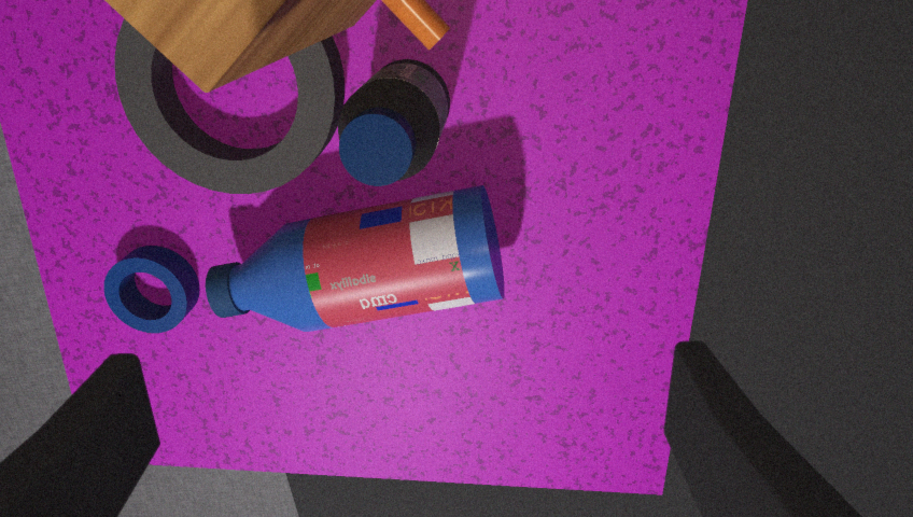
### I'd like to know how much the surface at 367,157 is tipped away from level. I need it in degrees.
0 degrees.

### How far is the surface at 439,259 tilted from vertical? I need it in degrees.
75 degrees.

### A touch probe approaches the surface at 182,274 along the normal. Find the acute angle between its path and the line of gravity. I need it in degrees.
89 degrees.

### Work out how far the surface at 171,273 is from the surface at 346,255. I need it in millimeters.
123 millimeters.

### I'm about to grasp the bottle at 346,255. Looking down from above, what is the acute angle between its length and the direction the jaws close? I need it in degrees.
12 degrees.

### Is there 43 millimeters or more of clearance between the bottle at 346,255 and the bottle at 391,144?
No.

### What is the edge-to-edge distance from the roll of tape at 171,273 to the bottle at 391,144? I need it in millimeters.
147 millimeters.

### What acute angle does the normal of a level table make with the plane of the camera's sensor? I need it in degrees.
66 degrees.

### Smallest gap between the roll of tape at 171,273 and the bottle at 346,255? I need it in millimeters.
28 millimeters.

